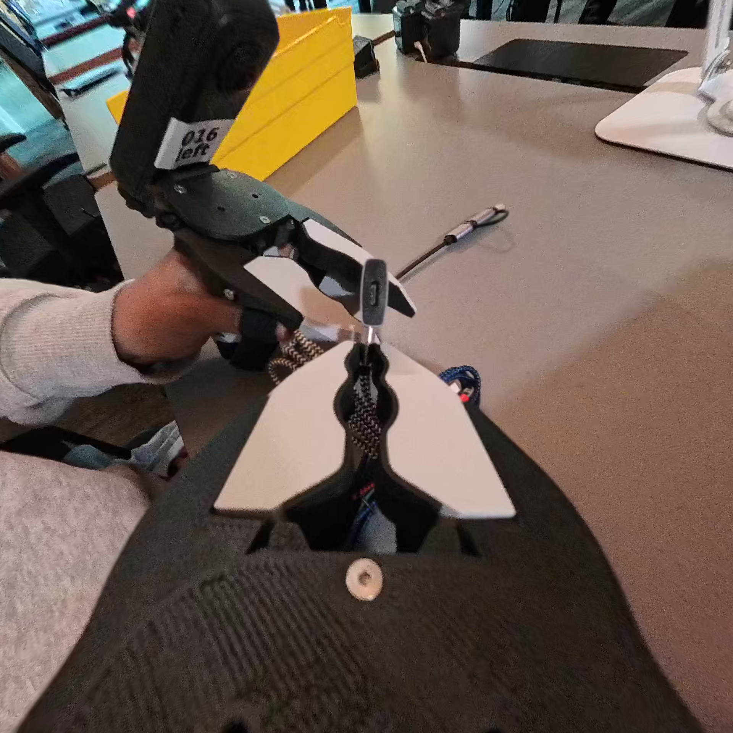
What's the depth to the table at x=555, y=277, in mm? roughly 237 mm
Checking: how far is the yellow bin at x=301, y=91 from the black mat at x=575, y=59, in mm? roughly 376 mm
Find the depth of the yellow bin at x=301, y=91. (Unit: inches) roughly 15.7 in
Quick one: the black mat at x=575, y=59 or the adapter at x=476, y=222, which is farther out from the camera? the black mat
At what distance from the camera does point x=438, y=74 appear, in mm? roughly 490 mm
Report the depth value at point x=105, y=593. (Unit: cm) roughly 5.2 cm
